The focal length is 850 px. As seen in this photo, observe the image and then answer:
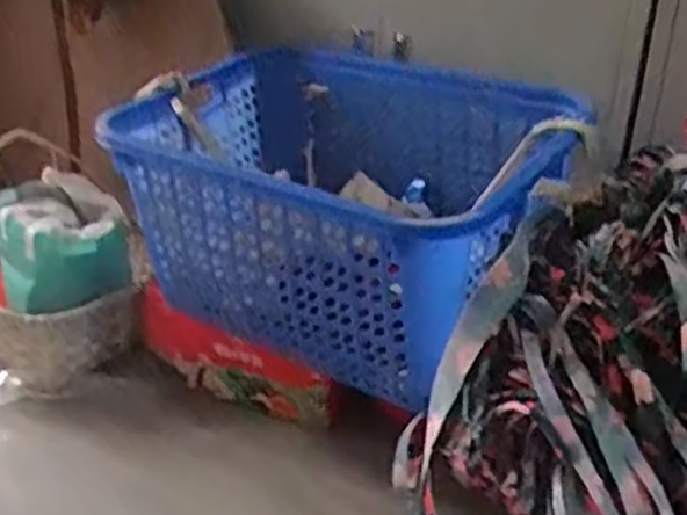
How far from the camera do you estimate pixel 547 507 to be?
2.989 ft

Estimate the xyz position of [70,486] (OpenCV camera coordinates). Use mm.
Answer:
(-399, 335, 1234)

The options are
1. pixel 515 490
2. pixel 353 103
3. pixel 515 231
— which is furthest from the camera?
pixel 353 103

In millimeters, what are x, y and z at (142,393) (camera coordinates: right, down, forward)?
(-323, 219, 1358)

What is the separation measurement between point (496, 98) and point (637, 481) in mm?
706

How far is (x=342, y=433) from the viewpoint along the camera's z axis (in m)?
1.205

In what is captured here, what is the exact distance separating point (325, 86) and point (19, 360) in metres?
0.700

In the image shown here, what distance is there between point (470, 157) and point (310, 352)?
17.28 inches

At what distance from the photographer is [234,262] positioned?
3.939 ft

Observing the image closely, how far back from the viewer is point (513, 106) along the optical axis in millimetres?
1355

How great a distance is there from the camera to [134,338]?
1393mm

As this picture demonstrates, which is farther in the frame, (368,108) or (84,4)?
(84,4)

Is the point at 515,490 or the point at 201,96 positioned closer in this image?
the point at 515,490

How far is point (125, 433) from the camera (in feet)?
4.261

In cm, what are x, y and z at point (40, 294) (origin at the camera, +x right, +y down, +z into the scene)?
(-50.4, 6.1, 140.2)

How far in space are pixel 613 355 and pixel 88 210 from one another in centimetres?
89.8

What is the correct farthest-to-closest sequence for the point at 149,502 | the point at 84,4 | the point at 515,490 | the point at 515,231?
the point at 84,4 > the point at 149,502 > the point at 515,231 > the point at 515,490

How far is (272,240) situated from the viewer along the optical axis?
107.2cm

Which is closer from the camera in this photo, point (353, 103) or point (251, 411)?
point (251, 411)

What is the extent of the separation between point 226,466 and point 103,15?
121.0cm

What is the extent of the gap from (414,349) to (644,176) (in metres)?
0.361

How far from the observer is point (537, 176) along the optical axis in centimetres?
104.6

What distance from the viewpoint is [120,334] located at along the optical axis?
1375 mm
